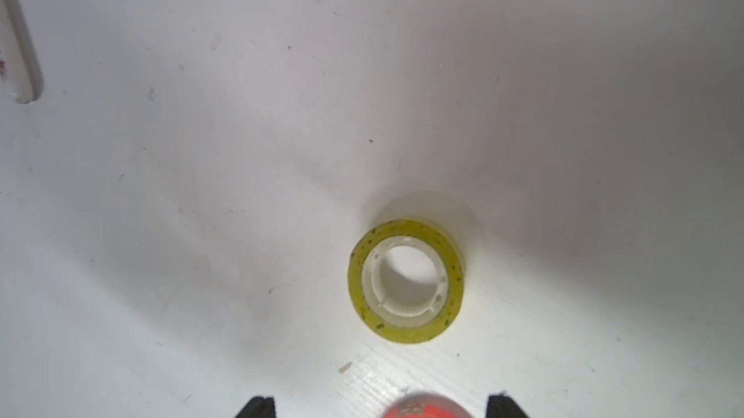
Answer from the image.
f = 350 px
<question>I need the width of the speckled yellow roll. [millimetres] Roughly is fine. Number only.</question>
<answer>47</answer>
